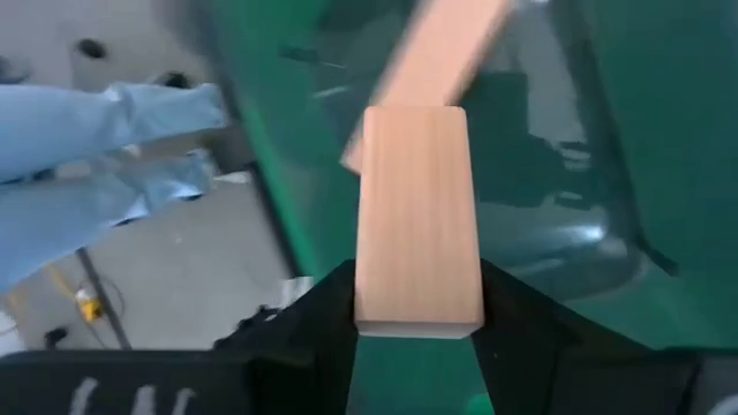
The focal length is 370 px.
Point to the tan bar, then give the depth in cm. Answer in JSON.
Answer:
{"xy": [418, 219], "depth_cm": 9.1}

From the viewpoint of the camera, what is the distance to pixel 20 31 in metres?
1.362

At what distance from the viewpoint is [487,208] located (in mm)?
186

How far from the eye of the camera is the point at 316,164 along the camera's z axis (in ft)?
0.683

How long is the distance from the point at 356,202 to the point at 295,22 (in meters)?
0.099

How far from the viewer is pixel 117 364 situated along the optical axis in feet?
0.116

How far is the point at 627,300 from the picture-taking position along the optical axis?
17.4cm

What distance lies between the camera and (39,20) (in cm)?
131.5

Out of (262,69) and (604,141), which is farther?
(262,69)

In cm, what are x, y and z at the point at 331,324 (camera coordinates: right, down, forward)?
(-0.7, 2.1, 6.9)

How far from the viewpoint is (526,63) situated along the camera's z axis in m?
0.163

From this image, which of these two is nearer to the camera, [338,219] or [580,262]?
[580,262]

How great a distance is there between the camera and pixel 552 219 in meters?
0.177

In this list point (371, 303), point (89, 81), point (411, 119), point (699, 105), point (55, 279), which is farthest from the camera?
point (55, 279)

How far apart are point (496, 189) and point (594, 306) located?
74mm

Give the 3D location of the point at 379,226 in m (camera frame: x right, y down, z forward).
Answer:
(0.002, 0.004, 0.090)

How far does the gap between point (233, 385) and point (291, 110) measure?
0.189 meters

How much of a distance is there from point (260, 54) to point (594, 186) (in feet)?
0.596
